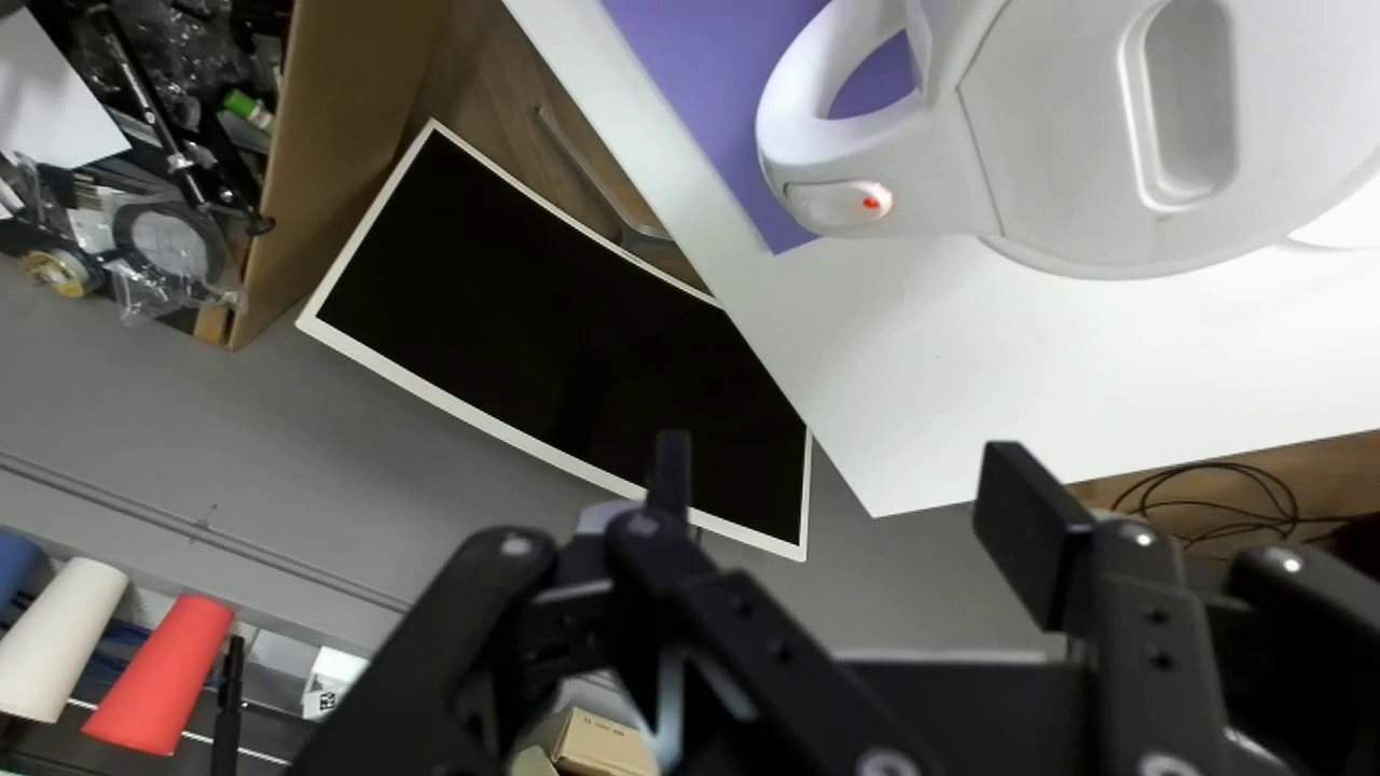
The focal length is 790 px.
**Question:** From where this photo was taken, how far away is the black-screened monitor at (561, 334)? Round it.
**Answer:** 111 centimeters

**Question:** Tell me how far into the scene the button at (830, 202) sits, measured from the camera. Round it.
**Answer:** 24 centimeters

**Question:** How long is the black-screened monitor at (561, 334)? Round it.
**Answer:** 74 centimeters

